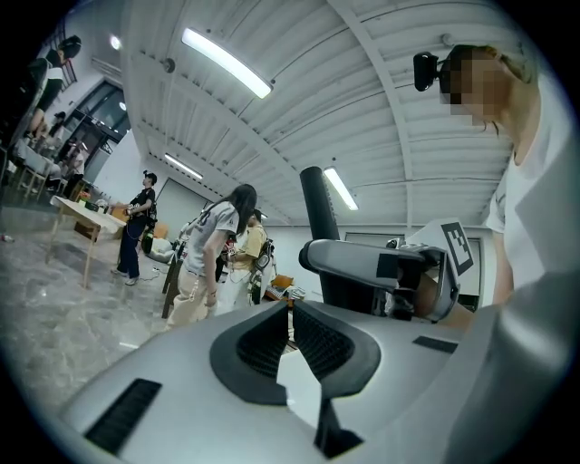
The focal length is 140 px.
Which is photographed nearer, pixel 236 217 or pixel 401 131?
pixel 236 217

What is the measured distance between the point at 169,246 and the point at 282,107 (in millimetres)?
4419

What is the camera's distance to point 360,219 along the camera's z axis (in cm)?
343.5

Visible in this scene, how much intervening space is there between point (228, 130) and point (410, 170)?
2.967m

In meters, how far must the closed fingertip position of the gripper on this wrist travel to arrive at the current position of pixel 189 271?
0.860

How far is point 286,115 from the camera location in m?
1.523

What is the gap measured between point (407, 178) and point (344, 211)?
1.954 meters

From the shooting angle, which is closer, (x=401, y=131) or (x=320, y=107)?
(x=401, y=131)

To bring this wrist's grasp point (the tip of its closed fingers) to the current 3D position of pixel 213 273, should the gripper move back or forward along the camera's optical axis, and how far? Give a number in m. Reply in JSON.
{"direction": "forward", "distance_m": 0.575}

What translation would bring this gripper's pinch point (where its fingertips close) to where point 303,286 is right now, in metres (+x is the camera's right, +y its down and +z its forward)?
(0.399, 1.567, 3.889)

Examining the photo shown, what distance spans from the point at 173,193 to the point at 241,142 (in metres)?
3.543

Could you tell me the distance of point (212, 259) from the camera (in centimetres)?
67.5

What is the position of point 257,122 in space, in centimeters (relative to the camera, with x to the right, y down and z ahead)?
(-48.7, -169.5, 173.0)

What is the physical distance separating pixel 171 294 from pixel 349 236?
4.029 meters

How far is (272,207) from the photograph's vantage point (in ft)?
15.246

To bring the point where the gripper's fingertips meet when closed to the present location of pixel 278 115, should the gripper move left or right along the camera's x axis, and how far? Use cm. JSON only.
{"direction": "left", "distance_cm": 16.1}

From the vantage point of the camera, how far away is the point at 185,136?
7.319ft

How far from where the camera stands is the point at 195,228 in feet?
2.561

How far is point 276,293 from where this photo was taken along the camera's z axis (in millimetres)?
3590

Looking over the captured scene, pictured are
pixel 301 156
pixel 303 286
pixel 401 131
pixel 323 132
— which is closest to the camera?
pixel 401 131

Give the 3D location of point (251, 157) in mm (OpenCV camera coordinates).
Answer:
(-788, -1579, 2560)

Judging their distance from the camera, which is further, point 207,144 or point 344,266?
point 207,144

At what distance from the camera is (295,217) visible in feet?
16.370

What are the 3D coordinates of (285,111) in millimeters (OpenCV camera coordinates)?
(-51, -1626, 1457)

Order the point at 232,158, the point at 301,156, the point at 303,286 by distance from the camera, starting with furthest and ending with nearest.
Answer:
the point at 303,286
the point at 232,158
the point at 301,156

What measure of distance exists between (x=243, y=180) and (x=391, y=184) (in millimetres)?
3421

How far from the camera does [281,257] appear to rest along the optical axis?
5.061 metres
